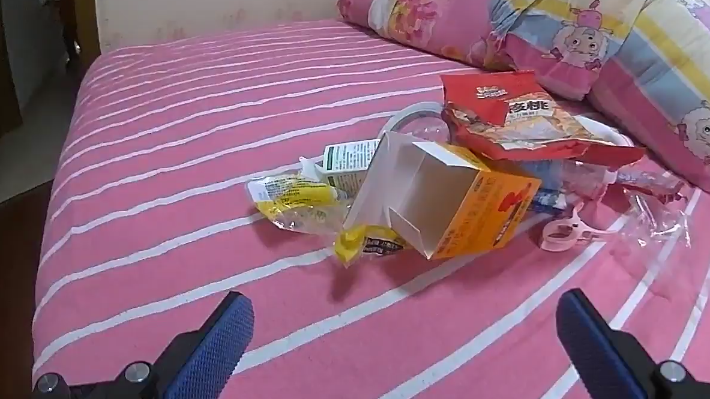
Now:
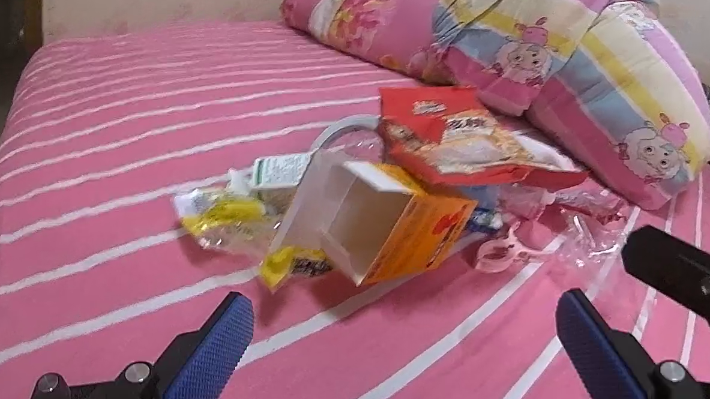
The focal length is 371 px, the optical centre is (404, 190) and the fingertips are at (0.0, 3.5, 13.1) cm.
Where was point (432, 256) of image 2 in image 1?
[499, 234]
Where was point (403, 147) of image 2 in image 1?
[467, 129]
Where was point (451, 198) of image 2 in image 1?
[516, 176]
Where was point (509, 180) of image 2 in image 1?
[570, 156]
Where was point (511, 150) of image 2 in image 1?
[572, 130]
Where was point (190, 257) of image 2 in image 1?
[263, 240]
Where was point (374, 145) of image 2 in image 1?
[441, 130]
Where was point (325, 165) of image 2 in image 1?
[394, 146]
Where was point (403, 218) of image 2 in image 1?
[470, 193]
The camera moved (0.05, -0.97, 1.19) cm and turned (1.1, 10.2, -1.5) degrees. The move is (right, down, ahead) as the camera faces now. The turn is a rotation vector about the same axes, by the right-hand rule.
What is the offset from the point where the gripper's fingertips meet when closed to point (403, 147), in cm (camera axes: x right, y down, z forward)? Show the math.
Same point in image 1: (467, 129)
Lens distortion: small
Corrected for the turn = (467, 129) rotated by (-1.1, -10.2, 1.5) degrees = (402, 138)
Shift in y = 138 - 147 = -9 px, too small to triangulate
Depth by eye ≈ 28.9 cm
Right of the camera = (x - centre x) · depth / focal length = (403 - 404) · 28.9 / 371 = -0.1 cm
Down from the camera = (y - centre y) · depth / focal length = (147 - 190) · 28.9 / 371 = -3.3 cm
From the fingertips = (right, down, depth) - fingertips = (-0.1, -3.3, 28.9) - (0.0, 3.5, 13.1) = (-0.1, -6.8, 15.8) cm
Between the fingers? no
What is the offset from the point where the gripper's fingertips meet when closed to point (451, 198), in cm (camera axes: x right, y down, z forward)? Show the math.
Same point in image 1: (516, 176)
Lens distortion: too large to triangulate
Depth by eye ≈ 25.7 cm
Right of the camera = (x - centre x) · depth / focal length = (451 - 404) · 25.7 / 371 = 3.3 cm
Down from the camera = (y - centre y) · depth / focal length = (198 - 190) · 25.7 / 371 = 0.6 cm
From the fingertips = (right, down, depth) - fingertips = (3.3, 0.6, 25.7) - (0.0, 3.5, 13.1) = (3.3, -2.9, 12.6) cm
Between the fingers? no
